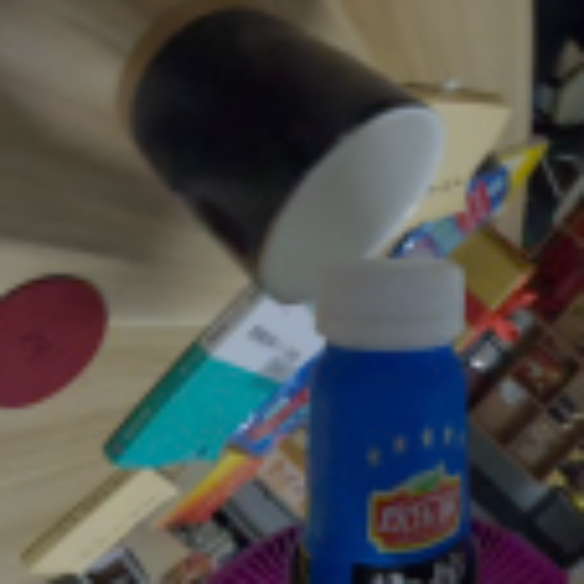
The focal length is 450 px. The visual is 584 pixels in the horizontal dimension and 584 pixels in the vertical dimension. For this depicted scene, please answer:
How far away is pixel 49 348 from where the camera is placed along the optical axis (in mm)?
223

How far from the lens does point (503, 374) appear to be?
2.731 metres

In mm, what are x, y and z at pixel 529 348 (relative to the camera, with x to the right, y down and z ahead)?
(1544, 353, 2649)

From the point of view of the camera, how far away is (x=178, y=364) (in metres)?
0.347

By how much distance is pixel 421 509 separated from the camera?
0.102 meters

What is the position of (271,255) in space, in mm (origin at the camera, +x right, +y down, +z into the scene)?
(-6, -10, 127)

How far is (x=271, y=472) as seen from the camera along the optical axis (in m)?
0.773

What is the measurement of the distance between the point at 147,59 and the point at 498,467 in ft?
11.360

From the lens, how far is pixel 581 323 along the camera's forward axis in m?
2.552

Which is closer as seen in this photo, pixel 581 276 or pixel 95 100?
pixel 95 100

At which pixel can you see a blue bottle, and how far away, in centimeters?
[390,493], 10.3 centimeters

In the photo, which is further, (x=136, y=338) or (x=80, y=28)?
(x=136, y=338)

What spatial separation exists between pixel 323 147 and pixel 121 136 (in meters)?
0.109

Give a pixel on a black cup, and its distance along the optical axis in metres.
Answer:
(286, 121), 0.119 metres

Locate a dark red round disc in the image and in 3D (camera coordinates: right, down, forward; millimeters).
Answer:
(33, 338), at (-139, 19, 209)

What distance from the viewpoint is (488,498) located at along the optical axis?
292.4 centimetres

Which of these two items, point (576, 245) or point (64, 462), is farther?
point (576, 245)

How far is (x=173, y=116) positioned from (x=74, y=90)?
0.156 feet

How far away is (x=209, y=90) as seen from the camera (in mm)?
132

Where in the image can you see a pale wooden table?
(12, 80)
